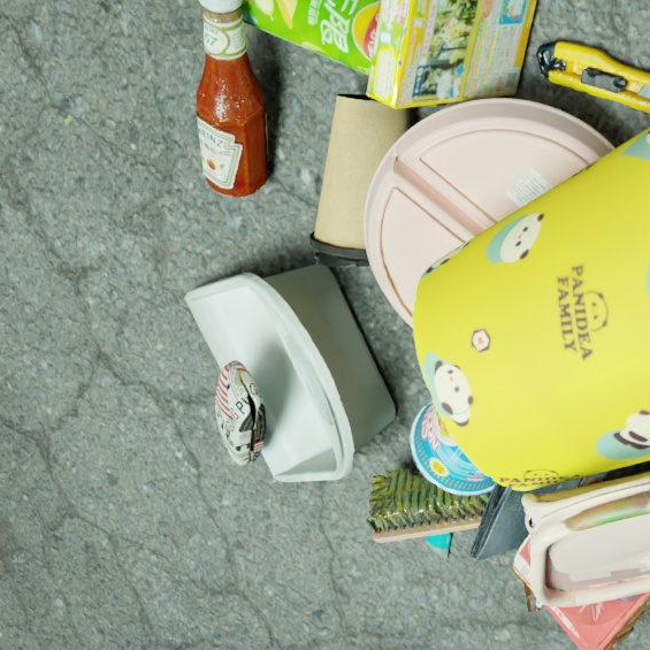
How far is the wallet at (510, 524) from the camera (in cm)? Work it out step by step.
Edges: (471, 555), (586, 480)
True size across the line of sight ≈ 12.0 cm
Size in pixels = √((586 − 471)² + (555 − 480)²) = 137 px
Focal length ≈ 1060 px
Depth = focal length × true size ÷ size in pixels = 1060 × 12.0 ÷ 137 = 92.8 cm
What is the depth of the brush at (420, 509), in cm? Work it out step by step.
Edges: (368, 512), (487, 496)
True size across the line of sight ≈ 11.2 cm
Size in pixels = √((487 − 368)² + (512 − 496)²) = 120 px
Depth = focal length × true size ÷ size in pixels = 1060 × 11.2 ÷ 120 = 98.9 cm
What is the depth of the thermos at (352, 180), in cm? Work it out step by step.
Edges: (370, 98), (338, 266)
True size across the line of sight ≈ 14.4 cm
Size in pixels = √((370 − 338)² + (266 − 98)²) = 171 px
Depth = focal length × true size ÷ size in pixels = 1060 × 14.4 ÷ 171 = 89.3 cm
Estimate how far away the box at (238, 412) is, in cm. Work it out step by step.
Edges: (226, 363), (252, 462)
True size across the line of sight ≈ 10.0 cm
Size in pixels = √((252 − 226)² + (462 − 363)²) = 102 px
Depth = focal length × true size ÷ size in pixels = 1060 × 10.0 ÷ 102 = 103.9 cm
